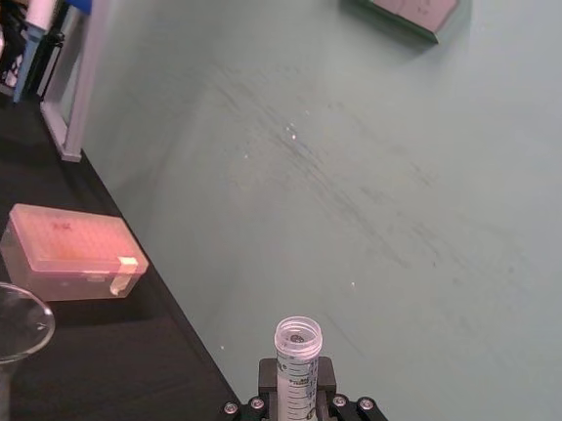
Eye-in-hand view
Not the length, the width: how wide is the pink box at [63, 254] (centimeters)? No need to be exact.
about 9 centimeters
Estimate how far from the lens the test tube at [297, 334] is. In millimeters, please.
about 149 millimeters
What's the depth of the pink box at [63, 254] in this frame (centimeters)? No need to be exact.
about 36 centimeters
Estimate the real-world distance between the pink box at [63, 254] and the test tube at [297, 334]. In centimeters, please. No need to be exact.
about 30 centimeters
